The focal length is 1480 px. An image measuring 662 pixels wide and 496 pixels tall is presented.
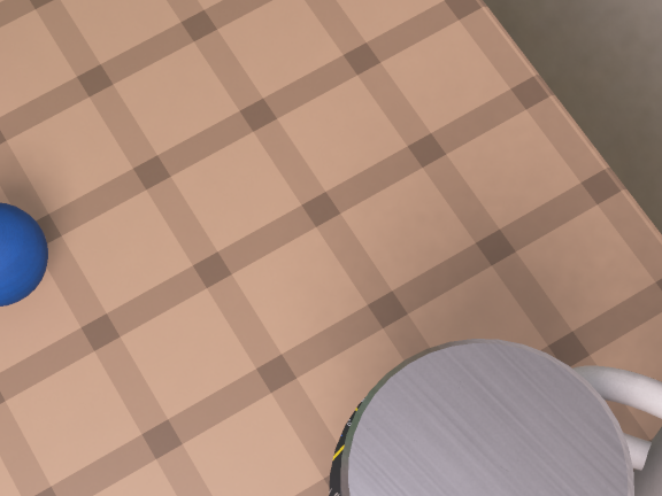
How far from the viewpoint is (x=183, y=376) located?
518 mm

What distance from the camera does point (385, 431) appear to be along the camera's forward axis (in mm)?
392

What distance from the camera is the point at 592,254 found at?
53.4cm

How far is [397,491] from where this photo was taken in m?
0.385

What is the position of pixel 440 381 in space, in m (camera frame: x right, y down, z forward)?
(0.029, 0.036, 0.397)

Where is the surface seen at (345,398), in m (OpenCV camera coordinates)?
(0.005, 0.052, 0.514)

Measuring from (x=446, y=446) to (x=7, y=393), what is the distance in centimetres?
19.2

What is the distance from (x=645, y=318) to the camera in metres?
0.524

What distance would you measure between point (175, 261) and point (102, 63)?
8.8cm

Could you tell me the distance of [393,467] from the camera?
388 millimetres

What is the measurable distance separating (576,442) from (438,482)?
38mm

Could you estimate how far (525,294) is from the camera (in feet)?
1.734

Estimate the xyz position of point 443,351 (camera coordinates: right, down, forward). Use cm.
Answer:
(3.0, 2.8, 40.0)

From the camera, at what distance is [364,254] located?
1.756 feet

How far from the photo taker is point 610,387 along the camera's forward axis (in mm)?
430
